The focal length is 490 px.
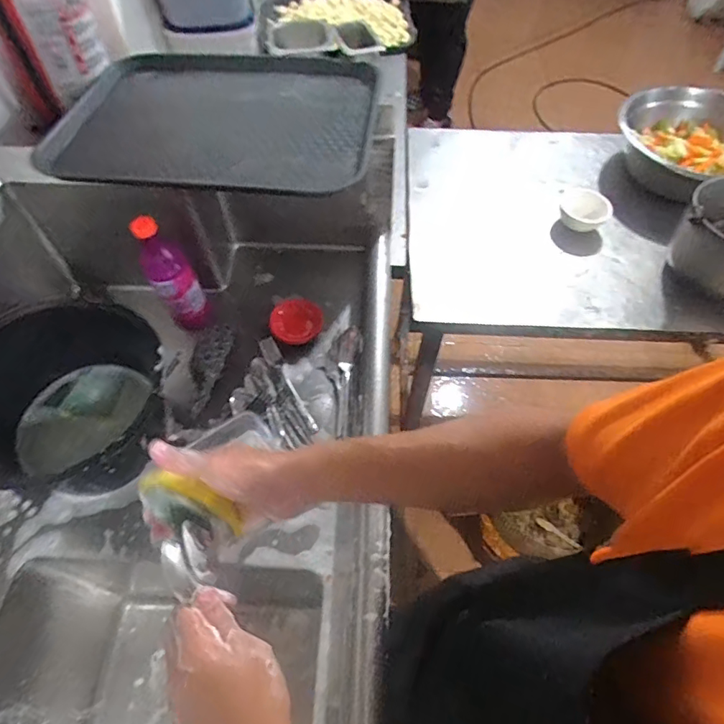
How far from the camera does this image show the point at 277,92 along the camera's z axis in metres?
0.751

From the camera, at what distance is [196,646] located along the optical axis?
359 mm

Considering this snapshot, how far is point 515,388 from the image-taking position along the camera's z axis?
1633 millimetres

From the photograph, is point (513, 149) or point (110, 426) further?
point (513, 149)

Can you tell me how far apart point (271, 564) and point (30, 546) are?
0.323m

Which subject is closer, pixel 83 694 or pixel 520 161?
pixel 83 694

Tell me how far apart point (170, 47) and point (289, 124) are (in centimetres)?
67.5

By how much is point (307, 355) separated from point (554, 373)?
0.976 metres

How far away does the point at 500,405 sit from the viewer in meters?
1.683

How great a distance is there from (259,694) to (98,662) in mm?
717

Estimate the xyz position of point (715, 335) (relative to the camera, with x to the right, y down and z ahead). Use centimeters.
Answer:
(62.4, -4.6, 87.4)

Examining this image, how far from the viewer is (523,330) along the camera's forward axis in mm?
894

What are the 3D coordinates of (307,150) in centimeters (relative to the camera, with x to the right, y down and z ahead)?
(-7.6, -29.2, 68.2)

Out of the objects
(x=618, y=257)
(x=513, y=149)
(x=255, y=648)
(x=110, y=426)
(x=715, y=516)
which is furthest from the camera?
(x=513, y=149)

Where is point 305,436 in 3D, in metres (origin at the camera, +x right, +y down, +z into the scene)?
(-0.084, 0.111, 0.738)

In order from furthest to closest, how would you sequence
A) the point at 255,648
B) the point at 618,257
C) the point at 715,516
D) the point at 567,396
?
the point at 567,396 > the point at 618,257 > the point at 255,648 > the point at 715,516

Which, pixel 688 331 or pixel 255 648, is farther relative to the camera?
pixel 688 331

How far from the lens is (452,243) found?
1301 mm

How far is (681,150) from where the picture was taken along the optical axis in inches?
41.01

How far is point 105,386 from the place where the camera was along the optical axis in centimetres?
74.0

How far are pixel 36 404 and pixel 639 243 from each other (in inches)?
43.31

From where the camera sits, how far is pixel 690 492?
0.264 metres

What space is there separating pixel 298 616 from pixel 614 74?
2642 mm
